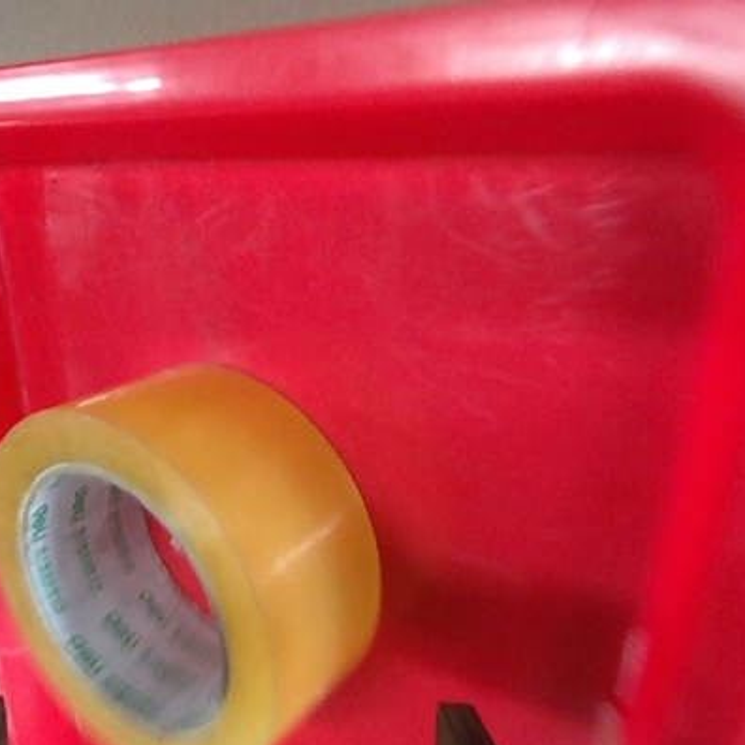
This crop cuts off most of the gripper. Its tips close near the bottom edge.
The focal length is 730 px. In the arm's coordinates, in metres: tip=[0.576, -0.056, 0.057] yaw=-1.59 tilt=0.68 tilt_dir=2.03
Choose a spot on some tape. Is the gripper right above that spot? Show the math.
Tape: pixel (271, 490)
Where the gripper would land: (261, 687)
Gap right in the image ≈ -0.012 m
Gap up in the image ≈ 0.041 m
Image right, in the arm's axes = (cos(yaw), sin(yaw)) = (cos(-1.59), sin(-1.59)) = (-0.019, -1.000)
Image up, in the arm's axes = (-sin(yaw), cos(yaw)) = (1.000, -0.019)
Move = gap right * image right + gap up * image up = -0.012 * (-0.019, -1.000) + 0.041 * (1.000, -0.019) = (0.041, 0.011) m
Goal = tip + move = (0.576, -0.056) + (0.041, 0.011) = (0.617, -0.045) m
Length of the move = sqrt(0.041^2 + 0.011^2) = 0.042 m
Lined up (within 0.02 m)? 0.042 >= 0.02, so no
